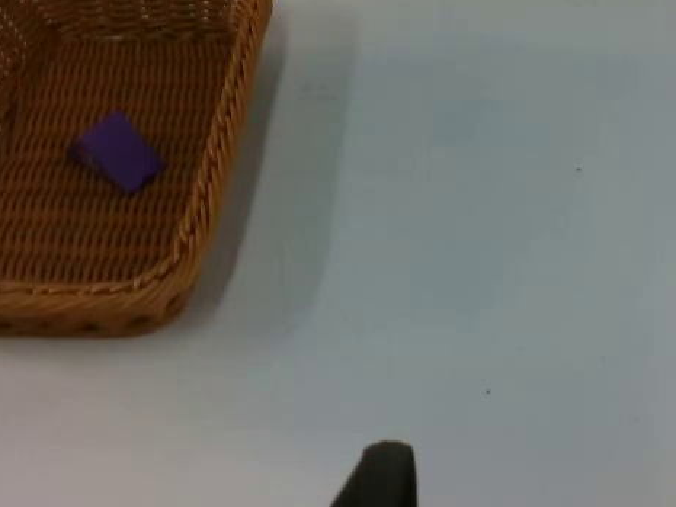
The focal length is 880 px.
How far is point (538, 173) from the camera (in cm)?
54.1
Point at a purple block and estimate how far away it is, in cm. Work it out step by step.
Position in the image: (117, 153)
Opposite edges: (96, 175), (142, 134)
Size in pixels = sqrt((142 - 96)^2 + (175 - 134)^2) = 62 px
Real size: about 3.5 cm
Distance from the camera = focal length * real size / size in pixels = 880 * 3.5 / 62 = 49.7 cm
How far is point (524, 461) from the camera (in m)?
0.419
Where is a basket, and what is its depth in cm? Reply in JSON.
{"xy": [231, 137], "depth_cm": 49.9}
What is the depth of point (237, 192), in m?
0.535
